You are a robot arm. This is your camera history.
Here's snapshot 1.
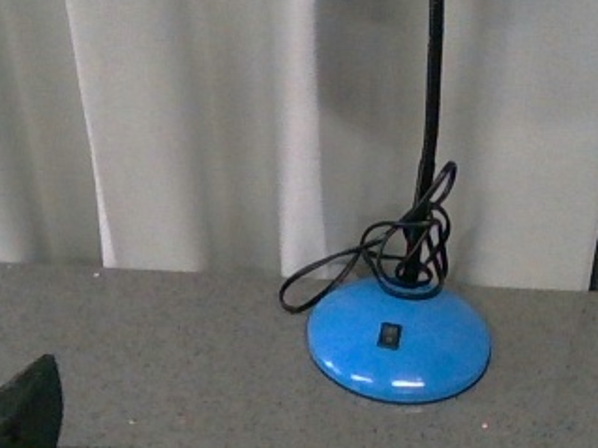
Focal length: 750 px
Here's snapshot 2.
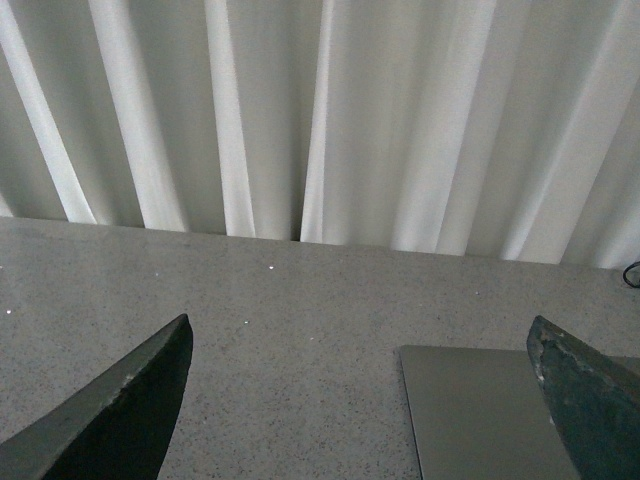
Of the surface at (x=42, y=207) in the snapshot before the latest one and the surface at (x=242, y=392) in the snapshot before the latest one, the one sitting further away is the surface at (x=42, y=207) in the snapshot before the latest one.
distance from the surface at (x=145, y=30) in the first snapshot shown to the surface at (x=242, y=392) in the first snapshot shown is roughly 26.7 centimeters
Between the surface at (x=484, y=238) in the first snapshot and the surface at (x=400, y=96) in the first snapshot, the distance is 14.2 centimeters.
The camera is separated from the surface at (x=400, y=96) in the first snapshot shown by 56.6 centimeters.
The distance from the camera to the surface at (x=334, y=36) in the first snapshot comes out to 53.0 centimeters.
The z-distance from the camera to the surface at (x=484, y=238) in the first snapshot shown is 61.6 centimeters.
